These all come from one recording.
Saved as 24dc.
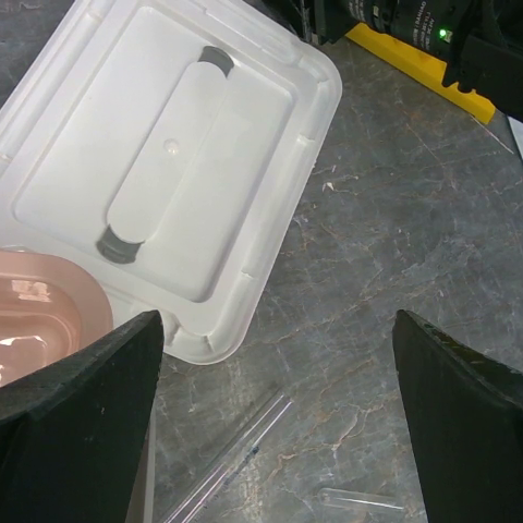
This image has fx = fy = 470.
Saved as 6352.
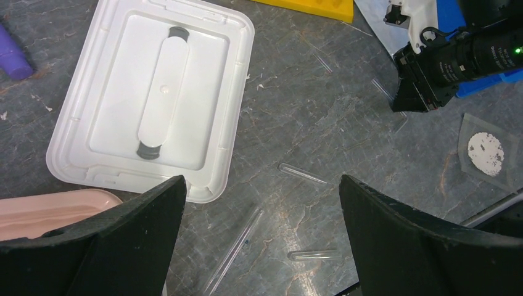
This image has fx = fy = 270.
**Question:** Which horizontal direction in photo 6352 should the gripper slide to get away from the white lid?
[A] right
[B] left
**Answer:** [A] right

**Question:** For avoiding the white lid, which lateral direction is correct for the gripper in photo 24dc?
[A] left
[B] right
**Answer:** [B] right

